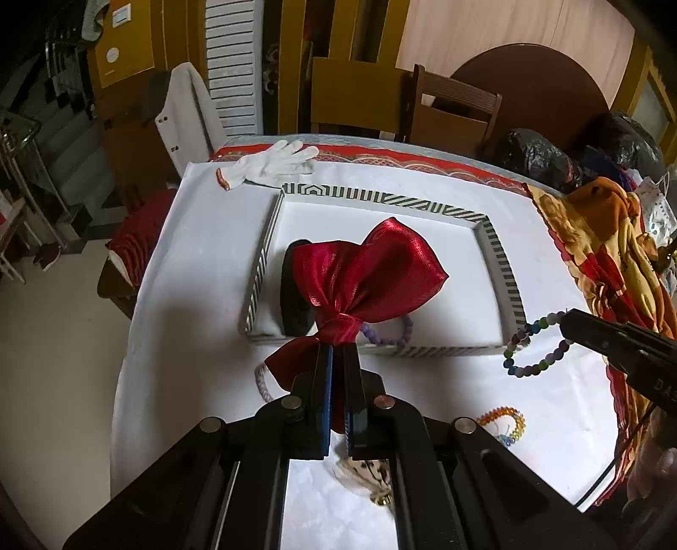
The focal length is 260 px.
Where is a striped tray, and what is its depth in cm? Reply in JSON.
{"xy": [334, 193], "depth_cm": 36.3}
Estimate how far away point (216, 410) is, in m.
0.216
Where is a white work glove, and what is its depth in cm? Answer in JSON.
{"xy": [266, 166], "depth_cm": 41.2}
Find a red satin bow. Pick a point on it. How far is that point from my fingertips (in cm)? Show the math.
Where the fingertips would meet: at (338, 351), depth ≈ 13.1 cm
Red satin bow: at (379, 279), depth ≈ 12.7 cm
Forward = object depth − fingertip depth = 12.7 − 13.1 = -0.4 cm
Right of the fingertips ≈ 2.0 cm
Down from the fingertips ≈ -3.7 cm
Distance = √(forward² + right² + down²) = √((-0.4)² + 2.0² + (-3.7)²) = 4.2 cm
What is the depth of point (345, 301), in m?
0.129
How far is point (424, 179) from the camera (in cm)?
46.6
